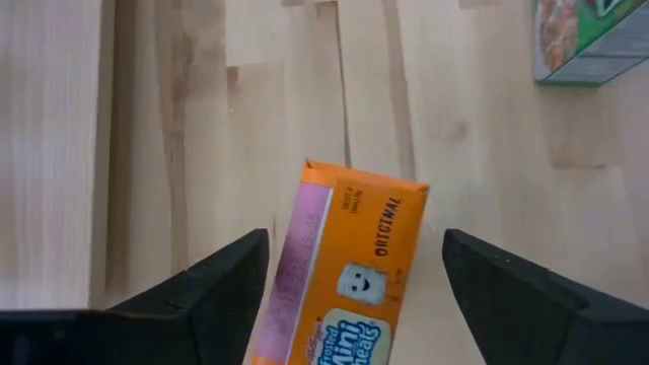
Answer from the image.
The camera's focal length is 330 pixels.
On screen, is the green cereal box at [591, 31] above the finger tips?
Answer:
Yes.
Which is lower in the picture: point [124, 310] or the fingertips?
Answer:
Point [124, 310].
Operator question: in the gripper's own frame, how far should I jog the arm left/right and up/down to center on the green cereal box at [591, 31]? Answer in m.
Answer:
0.128 metres right, then 0.073 metres up.
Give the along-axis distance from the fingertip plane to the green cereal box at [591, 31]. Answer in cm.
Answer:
9.1 centimetres.
